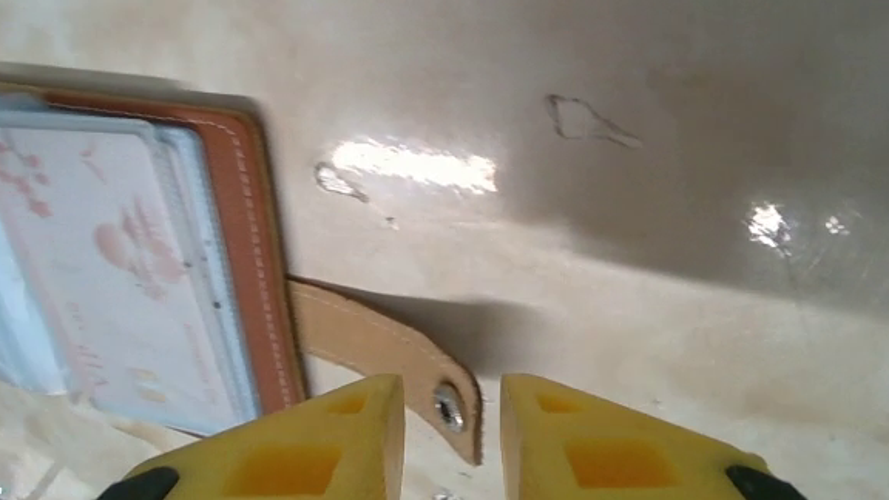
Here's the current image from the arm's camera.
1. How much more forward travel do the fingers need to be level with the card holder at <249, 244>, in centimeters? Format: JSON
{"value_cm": 4.6}
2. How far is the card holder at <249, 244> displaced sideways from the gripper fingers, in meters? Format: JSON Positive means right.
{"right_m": -0.045}
